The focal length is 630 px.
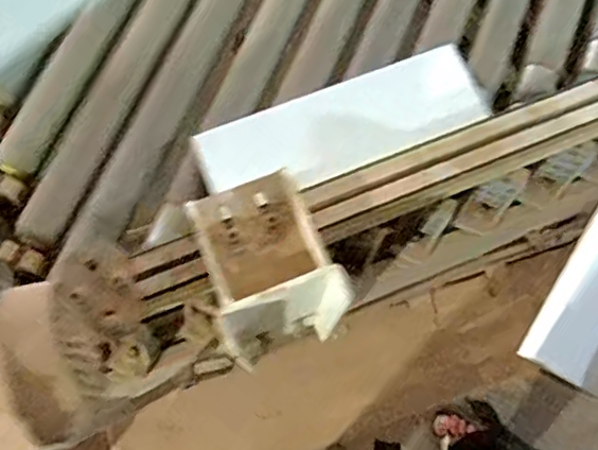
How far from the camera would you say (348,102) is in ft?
2.428

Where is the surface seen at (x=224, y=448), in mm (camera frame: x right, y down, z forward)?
(-130, 388, 1101)

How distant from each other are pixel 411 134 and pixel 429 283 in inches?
15.84

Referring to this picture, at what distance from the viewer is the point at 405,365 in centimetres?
115.3

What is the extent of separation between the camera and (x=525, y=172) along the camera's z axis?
0.742 metres

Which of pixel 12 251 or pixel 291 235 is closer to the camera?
pixel 291 235

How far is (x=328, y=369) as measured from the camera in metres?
1.123

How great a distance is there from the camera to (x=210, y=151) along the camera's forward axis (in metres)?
0.727

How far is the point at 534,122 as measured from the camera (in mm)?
656

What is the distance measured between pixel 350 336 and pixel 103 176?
1.727 feet

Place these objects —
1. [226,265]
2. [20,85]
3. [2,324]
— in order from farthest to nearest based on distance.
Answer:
[20,85] → [226,265] → [2,324]

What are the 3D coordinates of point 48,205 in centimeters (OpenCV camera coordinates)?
(-29.9, -2.3, 75.4)

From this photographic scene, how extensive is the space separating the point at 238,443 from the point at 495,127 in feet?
2.400

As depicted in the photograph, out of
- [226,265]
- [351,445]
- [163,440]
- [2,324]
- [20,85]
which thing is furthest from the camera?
[351,445]

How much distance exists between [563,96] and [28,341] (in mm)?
548

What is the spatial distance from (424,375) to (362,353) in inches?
5.94

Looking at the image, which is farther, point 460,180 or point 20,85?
point 20,85

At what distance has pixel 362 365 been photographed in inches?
44.56

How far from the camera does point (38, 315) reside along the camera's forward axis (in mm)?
446

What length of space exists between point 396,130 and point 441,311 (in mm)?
467

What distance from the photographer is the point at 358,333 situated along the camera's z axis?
43.37 inches

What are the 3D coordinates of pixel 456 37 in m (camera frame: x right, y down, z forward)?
(0.296, -0.352, 1.190)

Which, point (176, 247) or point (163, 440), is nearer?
point (176, 247)
